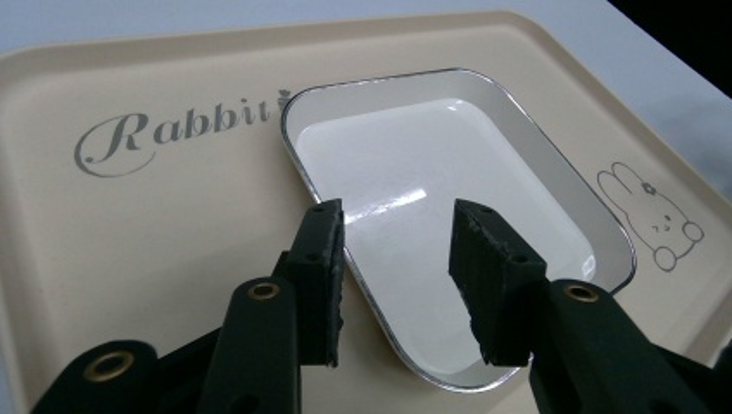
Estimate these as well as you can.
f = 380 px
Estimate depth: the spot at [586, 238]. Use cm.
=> 21.2 cm
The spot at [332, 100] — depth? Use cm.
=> 19.9 cm
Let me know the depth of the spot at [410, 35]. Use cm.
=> 27.2 cm
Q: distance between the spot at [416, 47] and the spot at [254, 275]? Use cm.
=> 20.2 cm
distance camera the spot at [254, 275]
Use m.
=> 0.148 m
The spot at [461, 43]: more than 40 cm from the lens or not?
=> no
